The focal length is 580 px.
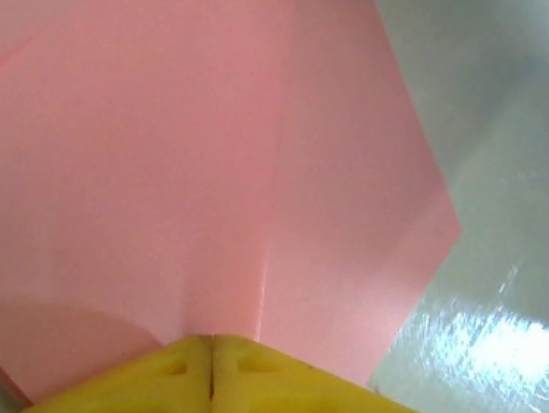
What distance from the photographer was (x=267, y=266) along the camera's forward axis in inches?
4.28

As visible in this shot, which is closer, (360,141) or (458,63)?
(360,141)

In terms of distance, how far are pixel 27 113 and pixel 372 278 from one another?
0.278 feet

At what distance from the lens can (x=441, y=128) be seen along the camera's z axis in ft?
0.479

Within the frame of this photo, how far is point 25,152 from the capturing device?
74 millimetres

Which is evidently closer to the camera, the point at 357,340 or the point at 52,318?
the point at 52,318

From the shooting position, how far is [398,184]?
0.136 meters

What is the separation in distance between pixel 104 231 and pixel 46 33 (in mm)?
30

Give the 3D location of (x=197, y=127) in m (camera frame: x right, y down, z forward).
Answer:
(-0.013, -0.013, 0.093)

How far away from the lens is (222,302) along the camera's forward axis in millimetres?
102

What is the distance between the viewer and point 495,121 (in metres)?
0.165

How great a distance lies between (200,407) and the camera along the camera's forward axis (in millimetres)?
70

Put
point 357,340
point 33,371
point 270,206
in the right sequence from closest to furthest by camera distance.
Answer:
point 33,371
point 270,206
point 357,340

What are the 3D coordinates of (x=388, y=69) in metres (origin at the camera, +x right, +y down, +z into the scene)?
(0.025, -0.030, 0.128)

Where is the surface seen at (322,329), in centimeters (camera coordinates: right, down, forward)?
(0.9, 2.5, 12.2)

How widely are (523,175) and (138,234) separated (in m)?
0.133

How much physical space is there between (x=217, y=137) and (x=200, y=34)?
17 mm

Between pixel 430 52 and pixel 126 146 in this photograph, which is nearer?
pixel 126 146

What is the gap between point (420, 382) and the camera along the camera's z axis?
15.1 cm

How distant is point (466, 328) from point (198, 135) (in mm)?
104

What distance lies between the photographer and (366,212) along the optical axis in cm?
12.8

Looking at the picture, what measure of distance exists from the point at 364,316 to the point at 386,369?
1.7cm

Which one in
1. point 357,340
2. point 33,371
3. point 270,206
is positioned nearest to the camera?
point 33,371
